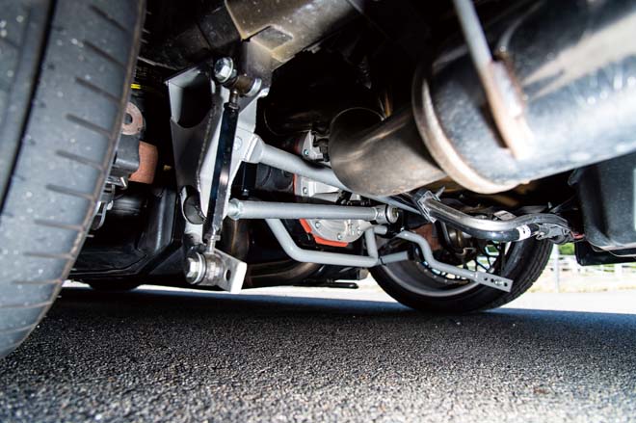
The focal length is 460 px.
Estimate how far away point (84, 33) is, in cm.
67.9
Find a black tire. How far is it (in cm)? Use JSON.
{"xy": [475, 297], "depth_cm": 163.3}
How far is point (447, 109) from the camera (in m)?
0.660
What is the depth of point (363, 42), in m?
0.953
